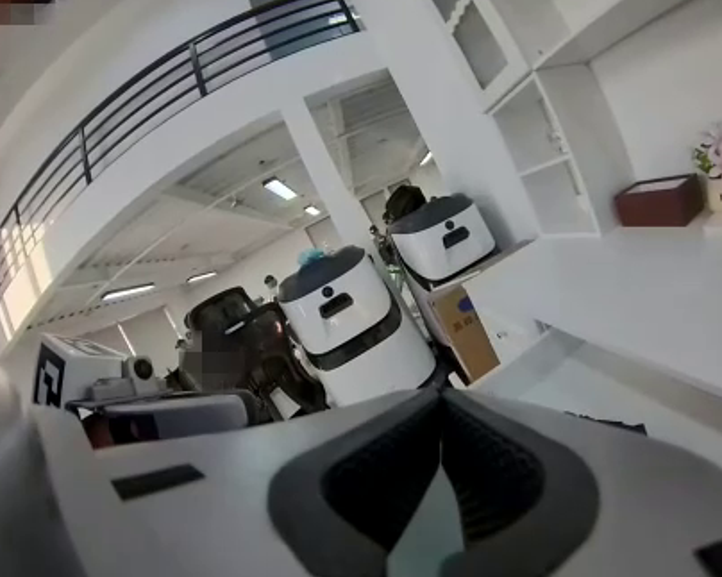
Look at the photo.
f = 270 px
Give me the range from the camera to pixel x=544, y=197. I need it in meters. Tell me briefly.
In this image, the depth of pixel x=544, y=197 is roughly 0.774 m.
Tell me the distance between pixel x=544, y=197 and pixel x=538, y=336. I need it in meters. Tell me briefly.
A straight line from pixel x=544, y=197 to pixel x=538, y=336 would be 0.593 m long.
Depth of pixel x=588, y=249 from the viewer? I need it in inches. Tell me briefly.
Relative to the camera, pixel x=588, y=249 sits at a depth of 21.0 in.
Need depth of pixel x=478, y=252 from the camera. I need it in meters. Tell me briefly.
Looking through the camera, pixel x=478, y=252 is about 1.370 m away.
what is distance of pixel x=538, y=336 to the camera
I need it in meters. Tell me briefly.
The depth of pixel x=538, y=336 is 0.485 m.
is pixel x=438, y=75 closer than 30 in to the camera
no
